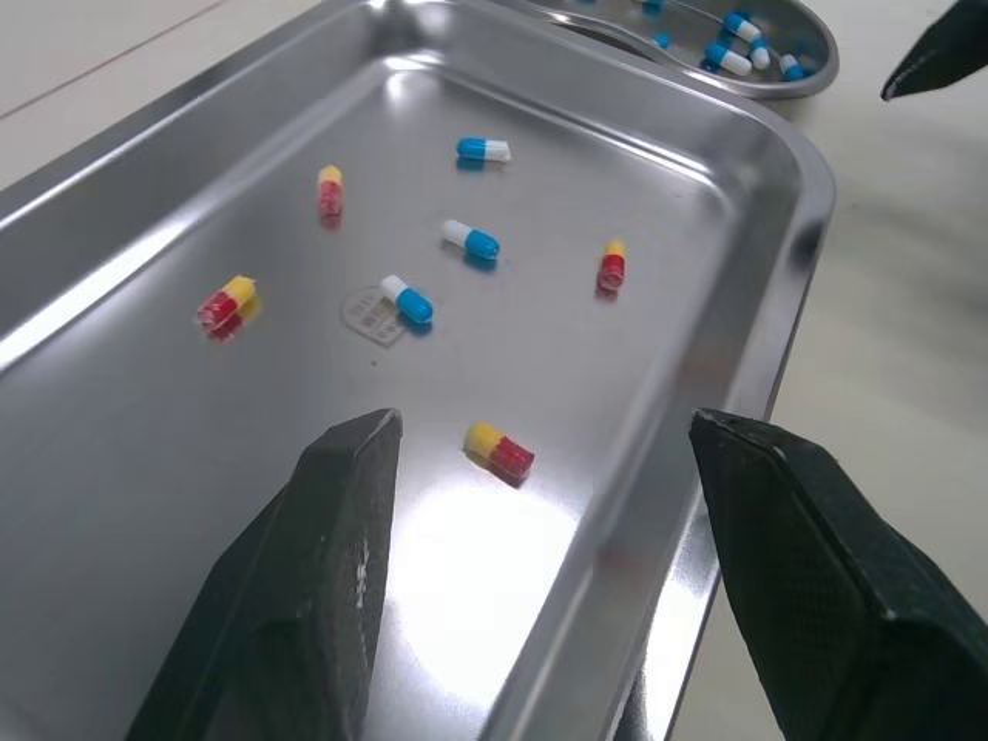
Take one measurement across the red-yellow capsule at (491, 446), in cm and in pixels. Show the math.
True size ≈ 2.0 cm
Endpoints: (468, 431), (528, 472)
Apparent size = √((528 − 468)² + (472 − 431)²) = 73 px
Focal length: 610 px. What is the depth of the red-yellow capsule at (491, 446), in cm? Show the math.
Distance from the camera = focal length × true size / apparent size = 610 × 2.0 / 73 = 16.7 cm
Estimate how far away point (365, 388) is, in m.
0.178
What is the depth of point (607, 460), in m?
0.167
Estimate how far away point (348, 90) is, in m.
0.260
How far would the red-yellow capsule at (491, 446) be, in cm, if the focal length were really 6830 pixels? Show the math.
Distance from the camera = focal length × true size / apparent size = 6830 × 2.0 / 73 = 187.1 cm
